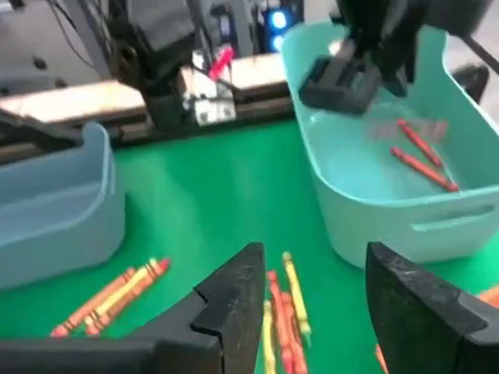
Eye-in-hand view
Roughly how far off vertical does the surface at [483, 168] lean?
5 deg.
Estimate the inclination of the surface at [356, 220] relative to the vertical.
11 deg.
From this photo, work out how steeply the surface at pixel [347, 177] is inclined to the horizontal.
0 deg.
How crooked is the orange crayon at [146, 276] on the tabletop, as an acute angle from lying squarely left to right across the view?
47 deg.
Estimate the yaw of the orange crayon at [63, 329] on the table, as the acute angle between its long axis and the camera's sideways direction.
45 deg.
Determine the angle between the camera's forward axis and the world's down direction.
44 deg.
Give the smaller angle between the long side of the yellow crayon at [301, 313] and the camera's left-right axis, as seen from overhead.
83 deg.
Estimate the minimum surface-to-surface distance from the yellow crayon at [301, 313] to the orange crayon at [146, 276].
11.2 centimetres.
